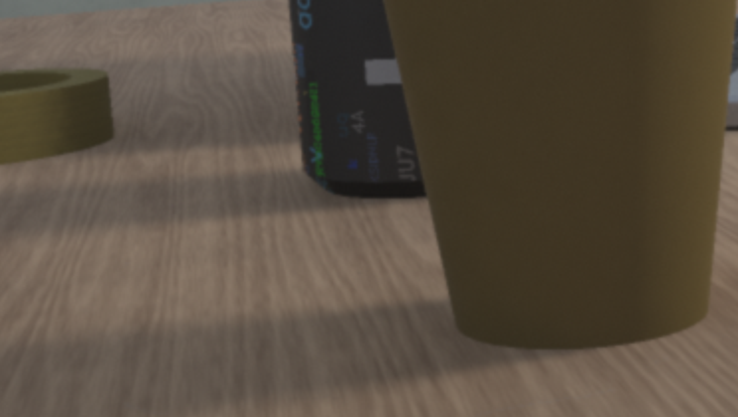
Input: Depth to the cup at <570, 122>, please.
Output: 12.5 inches
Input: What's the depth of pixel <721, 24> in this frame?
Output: 12.9 inches
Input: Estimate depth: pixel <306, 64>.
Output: 20.1 inches
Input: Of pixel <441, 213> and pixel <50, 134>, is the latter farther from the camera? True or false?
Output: true
